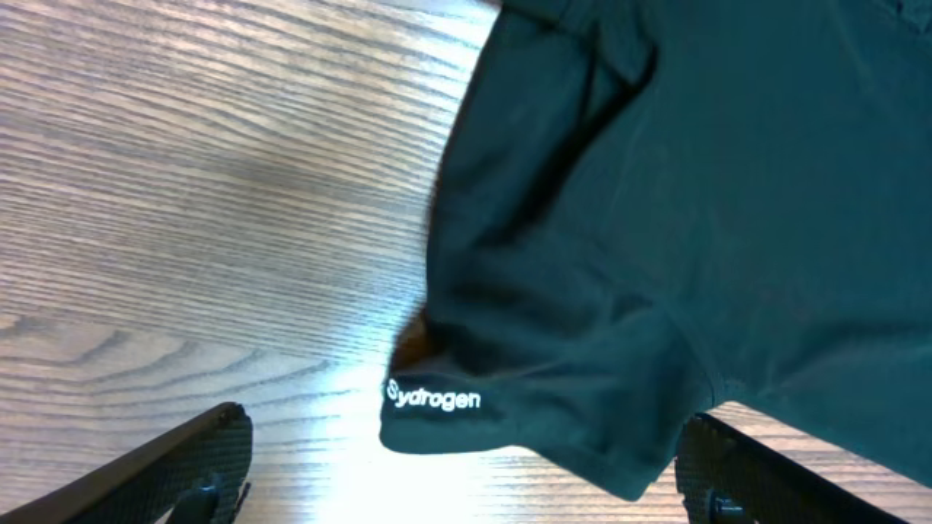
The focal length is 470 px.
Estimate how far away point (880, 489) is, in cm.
31.4
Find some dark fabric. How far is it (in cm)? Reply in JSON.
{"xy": [680, 242], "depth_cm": 23.4}
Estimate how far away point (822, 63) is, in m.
0.212
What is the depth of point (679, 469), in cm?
9.5
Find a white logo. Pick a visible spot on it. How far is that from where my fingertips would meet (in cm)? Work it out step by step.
Where the fingertips would meet: pixel (463, 430), depth ~ 9.5 cm
White logo: pixel (452, 401), depth ~ 23.5 cm
Ahead = object depth - fingertip depth = 23.5 - 9.5 = 14.0 cm
Right of the fingertips ~ -0.7 cm
Down from the fingertips ~ 3.5 cm
Total distance = sqrt(ahead**2 + right**2 + down**2) = sqrt(14.0**2 + (-0.7)**2 + 3.5**2) = 14.4 cm
